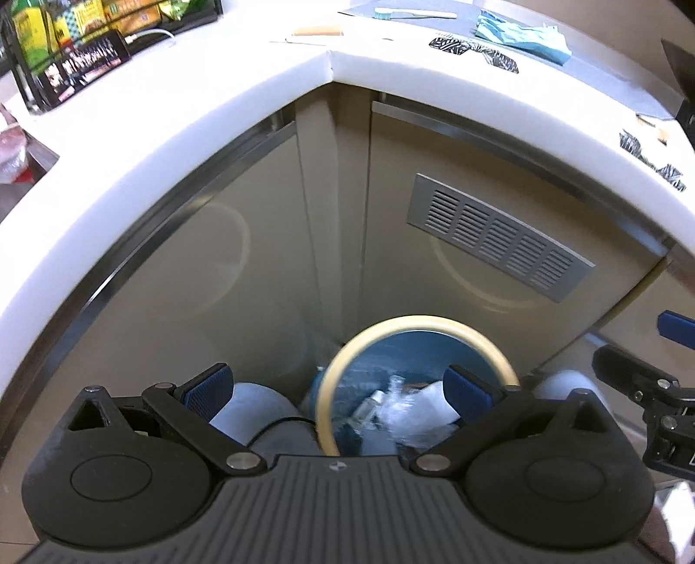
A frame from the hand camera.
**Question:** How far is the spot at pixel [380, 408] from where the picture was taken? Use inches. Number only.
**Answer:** 25.4

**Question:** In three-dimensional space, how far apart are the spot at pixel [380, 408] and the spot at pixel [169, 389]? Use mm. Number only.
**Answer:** 605

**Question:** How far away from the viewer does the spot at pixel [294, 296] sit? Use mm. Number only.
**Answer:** 490

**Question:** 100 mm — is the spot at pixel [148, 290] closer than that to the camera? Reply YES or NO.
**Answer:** NO

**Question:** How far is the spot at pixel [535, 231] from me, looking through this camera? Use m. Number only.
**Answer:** 0.313

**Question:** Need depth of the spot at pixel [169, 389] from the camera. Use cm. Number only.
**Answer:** 9.6

